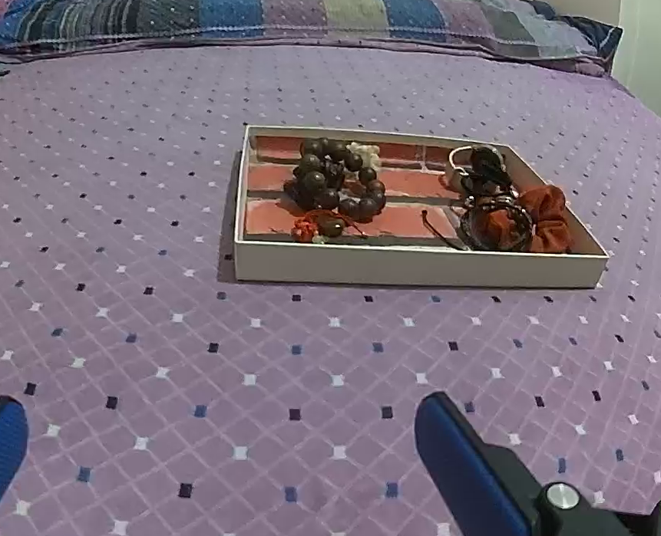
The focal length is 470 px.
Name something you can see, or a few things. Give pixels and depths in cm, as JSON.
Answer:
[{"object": "purple bed", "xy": [80, 292], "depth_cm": 31.2}, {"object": "tray", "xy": [418, 271], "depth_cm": 35.8}, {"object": "rust scrunchie", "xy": [552, 219], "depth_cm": 41.4}]

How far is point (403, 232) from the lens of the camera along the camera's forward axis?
429mm

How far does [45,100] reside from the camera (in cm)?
68.4

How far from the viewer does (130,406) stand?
0.243m

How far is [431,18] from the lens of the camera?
1.142 m

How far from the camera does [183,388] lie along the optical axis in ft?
0.858

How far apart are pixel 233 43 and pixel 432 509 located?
43.78 inches

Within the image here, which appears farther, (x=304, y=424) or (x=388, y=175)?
(x=388, y=175)

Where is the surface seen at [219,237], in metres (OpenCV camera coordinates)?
(-0.094, -0.026, 0.394)

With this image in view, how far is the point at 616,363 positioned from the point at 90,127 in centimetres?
68.5

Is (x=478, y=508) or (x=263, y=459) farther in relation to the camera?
(x=263, y=459)

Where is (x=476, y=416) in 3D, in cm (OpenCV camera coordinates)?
(9.2, 8.8, 26.9)

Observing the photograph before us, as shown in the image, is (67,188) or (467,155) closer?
(67,188)

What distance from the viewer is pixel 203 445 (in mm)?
234

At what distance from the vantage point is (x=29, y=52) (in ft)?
3.202

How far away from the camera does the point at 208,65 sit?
2.914 feet

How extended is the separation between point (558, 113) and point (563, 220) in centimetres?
55.2

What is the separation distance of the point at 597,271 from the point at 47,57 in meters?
1.273
